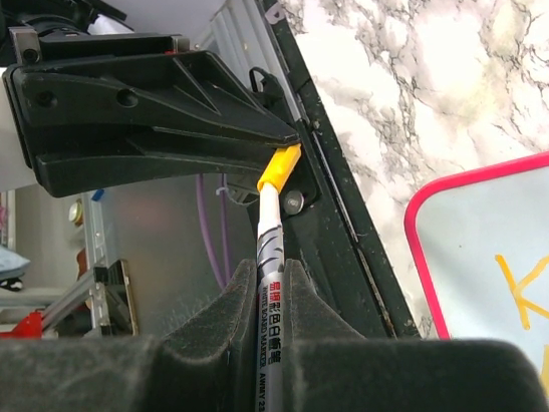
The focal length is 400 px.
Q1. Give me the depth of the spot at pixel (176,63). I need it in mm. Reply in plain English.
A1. I'd estimate 211mm.

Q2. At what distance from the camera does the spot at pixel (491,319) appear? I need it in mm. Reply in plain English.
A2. Close to 204mm.

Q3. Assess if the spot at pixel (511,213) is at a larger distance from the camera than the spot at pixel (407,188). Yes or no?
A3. no

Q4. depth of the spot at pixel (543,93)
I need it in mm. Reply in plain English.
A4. Approximately 318mm.

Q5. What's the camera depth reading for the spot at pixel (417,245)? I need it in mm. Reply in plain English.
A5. It's about 212mm away.

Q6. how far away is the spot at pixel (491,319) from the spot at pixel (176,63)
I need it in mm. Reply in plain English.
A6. Somewhere around 216mm.

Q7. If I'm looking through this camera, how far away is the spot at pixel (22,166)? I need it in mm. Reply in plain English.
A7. Estimated at 205mm.

